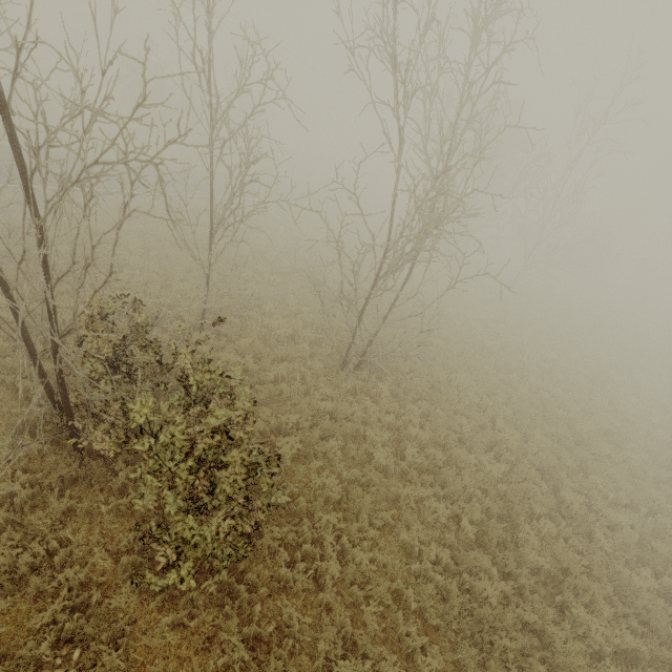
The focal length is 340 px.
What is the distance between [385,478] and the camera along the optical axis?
8.80 meters

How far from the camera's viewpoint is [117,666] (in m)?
4.46

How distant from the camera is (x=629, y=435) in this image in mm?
13305

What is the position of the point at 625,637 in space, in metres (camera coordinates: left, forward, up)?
(-5.77, 6.70, -6.02)

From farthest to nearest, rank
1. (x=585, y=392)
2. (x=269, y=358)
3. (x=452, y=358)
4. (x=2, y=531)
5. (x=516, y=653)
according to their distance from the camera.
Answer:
(x=585, y=392) → (x=452, y=358) → (x=269, y=358) → (x=516, y=653) → (x=2, y=531)

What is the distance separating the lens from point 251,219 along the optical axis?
2227cm

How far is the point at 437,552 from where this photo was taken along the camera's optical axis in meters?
7.33

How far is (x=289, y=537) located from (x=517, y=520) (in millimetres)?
6048

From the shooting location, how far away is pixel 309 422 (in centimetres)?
912

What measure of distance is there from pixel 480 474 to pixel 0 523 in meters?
10.1

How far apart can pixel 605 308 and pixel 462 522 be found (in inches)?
1328

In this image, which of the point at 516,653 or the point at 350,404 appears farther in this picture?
the point at 350,404

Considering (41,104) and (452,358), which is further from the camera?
(452,358)

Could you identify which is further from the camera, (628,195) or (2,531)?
(628,195)

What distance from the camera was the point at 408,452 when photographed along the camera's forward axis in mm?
9094

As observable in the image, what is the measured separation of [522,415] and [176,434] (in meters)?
12.6

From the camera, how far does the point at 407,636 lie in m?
6.06

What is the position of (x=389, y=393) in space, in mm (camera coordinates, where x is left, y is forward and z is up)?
(-1693, 10727, -1827)

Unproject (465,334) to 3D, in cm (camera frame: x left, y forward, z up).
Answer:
(-678, 1756, 8)

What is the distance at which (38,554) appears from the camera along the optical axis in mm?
5484

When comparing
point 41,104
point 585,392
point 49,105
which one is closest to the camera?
point 41,104
